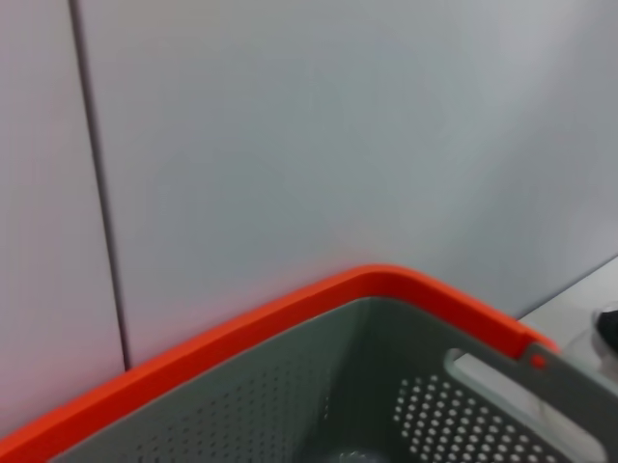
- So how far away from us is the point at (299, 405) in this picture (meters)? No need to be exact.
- About 0.44 m
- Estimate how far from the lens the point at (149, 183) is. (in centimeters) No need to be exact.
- About 29 cm
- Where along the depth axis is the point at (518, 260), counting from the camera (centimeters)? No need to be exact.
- About 61 cm
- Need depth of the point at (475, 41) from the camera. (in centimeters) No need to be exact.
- About 39 cm
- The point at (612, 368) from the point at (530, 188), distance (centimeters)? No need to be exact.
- About 17 cm
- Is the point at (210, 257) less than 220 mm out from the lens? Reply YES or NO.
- NO
